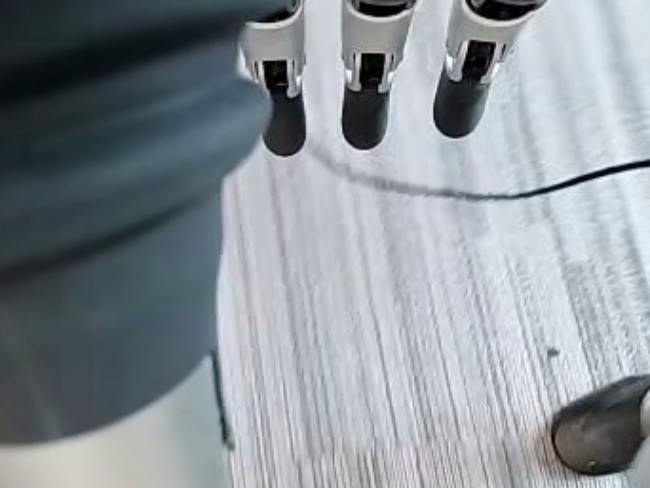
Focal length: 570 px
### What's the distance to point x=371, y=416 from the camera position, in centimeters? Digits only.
60.7

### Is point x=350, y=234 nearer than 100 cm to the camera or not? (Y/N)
Y

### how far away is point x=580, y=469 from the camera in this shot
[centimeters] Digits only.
54.5

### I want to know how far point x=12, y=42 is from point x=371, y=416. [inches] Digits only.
23.6

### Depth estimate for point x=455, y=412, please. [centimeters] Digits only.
58.3

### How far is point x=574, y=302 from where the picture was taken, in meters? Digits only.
0.556

